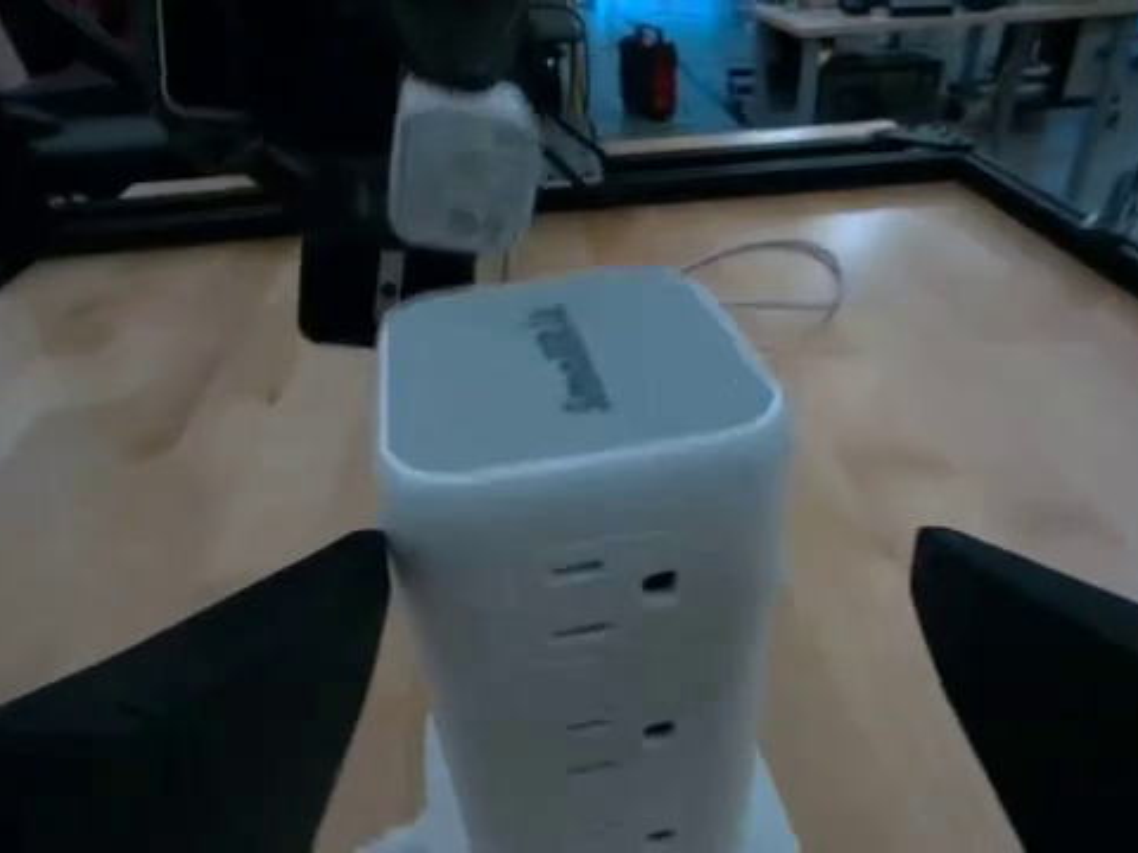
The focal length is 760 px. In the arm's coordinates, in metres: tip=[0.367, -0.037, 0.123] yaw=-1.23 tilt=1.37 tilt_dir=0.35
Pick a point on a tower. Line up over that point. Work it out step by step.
Tower: at (579, 477)
Where the gripper would land: (649, 558)
Gap right in the image ≈ -0.008 m
Gap up in the image ≈ -0.009 m (measured in the arm's xy plane; from this camera angle, the point appears above the landing spot)
Image right, in the arm's axes = (cos(yaw), sin(yaw)) = (cos(-1.23), sin(-1.23)) = (0.334, -0.942)
Image up, in the arm's axes = (-sin(yaw), cos(yaw)) = (0.942, 0.334)
Move = gap right × image right + gap up × image up = -0.008 × (0.334, -0.942) + (-0.009) × (0.942, 0.334) = (-0.011, 0.005) m
New position = tip + move = (0.367, -0.037) + (-0.011, 0.005) = (0.356, -0.032) m
Length of the move = √((-0.011)² + 0.005²) = 0.012 m
Lined up before the move (within 0.02 m)? 0.012 < 0.02, so yes
